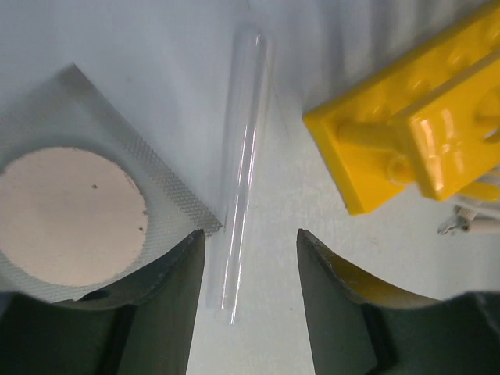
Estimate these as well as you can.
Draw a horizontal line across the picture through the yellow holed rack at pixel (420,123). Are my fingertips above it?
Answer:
no
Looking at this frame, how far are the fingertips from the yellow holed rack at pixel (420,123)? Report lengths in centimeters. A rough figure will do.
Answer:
about 9 cm
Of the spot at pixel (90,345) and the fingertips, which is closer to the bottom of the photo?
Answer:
the spot at pixel (90,345)
